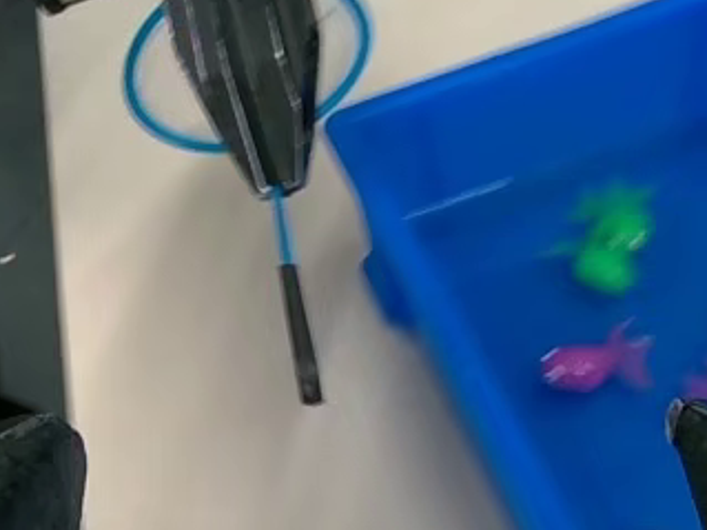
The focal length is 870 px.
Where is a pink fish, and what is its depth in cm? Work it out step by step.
Pixel: (575, 369)
Edge pixels: (540, 361), (646, 353)
Span in the image = sqrt((646 - 540)^2 + (361 - 353)^2) = 106 px
Real span: about 3.7 cm
Depth = focal length * real span / span in the image = 870 * 3.7 / 106 = 30.4 cm
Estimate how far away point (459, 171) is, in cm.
32.4
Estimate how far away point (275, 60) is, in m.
0.233
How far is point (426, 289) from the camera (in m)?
0.259
